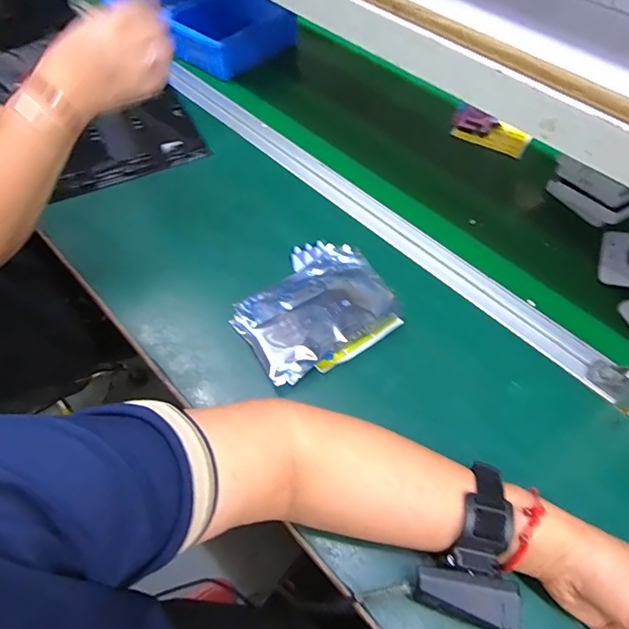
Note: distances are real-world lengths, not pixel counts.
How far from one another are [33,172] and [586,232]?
636mm

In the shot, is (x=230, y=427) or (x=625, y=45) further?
(x=625, y=45)

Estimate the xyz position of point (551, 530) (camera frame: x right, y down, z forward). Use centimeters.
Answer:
(16.6, 15.1, 31.8)

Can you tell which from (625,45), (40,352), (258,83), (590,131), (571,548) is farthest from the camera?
(258,83)

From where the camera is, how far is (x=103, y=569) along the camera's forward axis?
219 millimetres

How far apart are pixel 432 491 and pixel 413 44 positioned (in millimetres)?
393

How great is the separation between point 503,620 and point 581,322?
0.39m

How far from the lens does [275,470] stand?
1.028 feet

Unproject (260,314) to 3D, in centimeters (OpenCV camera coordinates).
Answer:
(-5.5, 0.0, 46.3)

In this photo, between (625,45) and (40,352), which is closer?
(625,45)

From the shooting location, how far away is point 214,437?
12.01 inches

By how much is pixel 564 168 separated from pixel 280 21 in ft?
1.58

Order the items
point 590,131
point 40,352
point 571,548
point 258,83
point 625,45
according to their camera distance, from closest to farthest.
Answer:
point 571,548
point 590,131
point 625,45
point 40,352
point 258,83

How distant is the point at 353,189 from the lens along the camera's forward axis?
0.58 m

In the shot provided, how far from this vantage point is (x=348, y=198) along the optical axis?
22.42 inches

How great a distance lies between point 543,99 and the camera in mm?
365

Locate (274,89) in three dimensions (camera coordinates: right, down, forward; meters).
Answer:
(-0.080, -0.450, 0.909)

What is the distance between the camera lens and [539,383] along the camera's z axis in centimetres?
47.7

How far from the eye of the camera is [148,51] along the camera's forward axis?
0.43 meters

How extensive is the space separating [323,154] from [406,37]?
1.211 ft

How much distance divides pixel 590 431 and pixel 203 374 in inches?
15.45

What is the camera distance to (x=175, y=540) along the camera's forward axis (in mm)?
262

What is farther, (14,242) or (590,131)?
(14,242)
